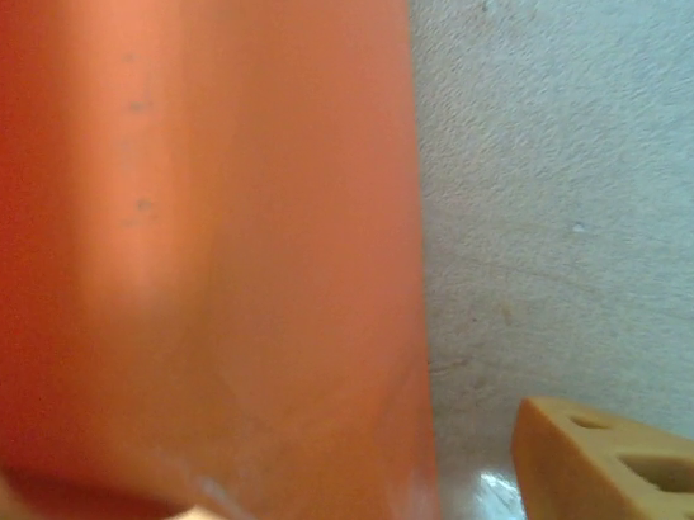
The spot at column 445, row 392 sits 10.4 centimeters from the camera.
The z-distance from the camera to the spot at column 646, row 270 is 8.9 centimeters.
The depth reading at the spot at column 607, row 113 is 8.7 centimeters.
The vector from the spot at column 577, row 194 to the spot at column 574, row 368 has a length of 3.2 centimeters.
